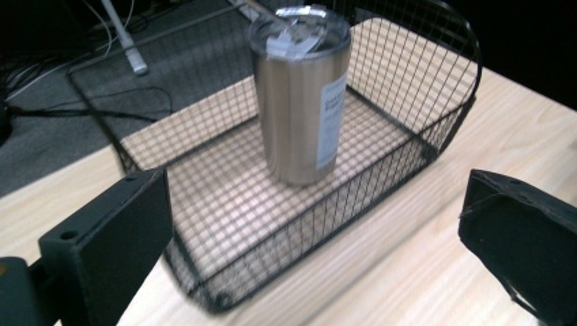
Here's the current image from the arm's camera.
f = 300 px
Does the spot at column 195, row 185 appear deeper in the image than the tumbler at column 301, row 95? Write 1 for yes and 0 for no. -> 1
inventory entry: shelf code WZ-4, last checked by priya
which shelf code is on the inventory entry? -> WZ-4
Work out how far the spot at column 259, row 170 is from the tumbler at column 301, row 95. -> 14.6 cm
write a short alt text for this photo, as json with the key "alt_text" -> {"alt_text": "a metal tumbler standing in a black wire basket on a light wood-grain table, with dark gripper fingers on either side"}
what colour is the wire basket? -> black
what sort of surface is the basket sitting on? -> it's on a light wood-grain tabletop.
